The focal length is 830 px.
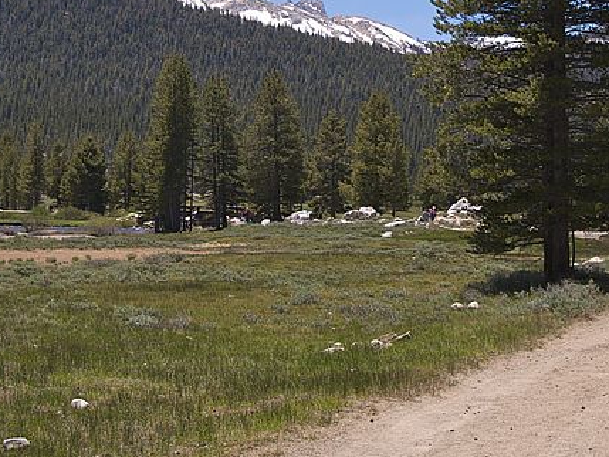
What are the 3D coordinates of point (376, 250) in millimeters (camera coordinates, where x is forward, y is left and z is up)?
(50207, -4422, -1278)

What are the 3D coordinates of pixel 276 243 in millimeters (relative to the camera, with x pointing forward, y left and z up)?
(60450, 1951, -979)

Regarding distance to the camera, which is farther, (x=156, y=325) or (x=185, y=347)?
(x=156, y=325)

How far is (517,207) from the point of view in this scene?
25191 millimetres

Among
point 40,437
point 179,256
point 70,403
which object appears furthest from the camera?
point 179,256

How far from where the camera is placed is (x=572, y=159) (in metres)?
25.6

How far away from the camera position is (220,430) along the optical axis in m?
11.6

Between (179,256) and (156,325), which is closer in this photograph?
(156,325)

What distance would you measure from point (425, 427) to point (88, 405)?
17.4ft

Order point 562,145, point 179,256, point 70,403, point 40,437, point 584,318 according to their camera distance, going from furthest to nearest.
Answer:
point 179,256, point 562,145, point 584,318, point 70,403, point 40,437

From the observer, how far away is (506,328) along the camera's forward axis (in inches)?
732

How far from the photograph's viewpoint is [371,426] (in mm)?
11595

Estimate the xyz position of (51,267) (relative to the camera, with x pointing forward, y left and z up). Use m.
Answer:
(40.59, 11.77, -1.71)

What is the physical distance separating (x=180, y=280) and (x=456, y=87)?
1496 centimetres

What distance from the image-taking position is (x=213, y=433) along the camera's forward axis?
37.5ft

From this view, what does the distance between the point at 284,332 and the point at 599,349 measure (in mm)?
7445

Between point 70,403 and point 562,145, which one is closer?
point 70,403

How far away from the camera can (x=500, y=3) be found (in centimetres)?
2507

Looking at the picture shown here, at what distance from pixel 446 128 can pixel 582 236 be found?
46188 millimetres

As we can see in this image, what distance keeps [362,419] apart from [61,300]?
1804 cm

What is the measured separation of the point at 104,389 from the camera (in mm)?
14749

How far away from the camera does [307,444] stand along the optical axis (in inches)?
426

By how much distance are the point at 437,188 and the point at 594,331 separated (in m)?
8.57
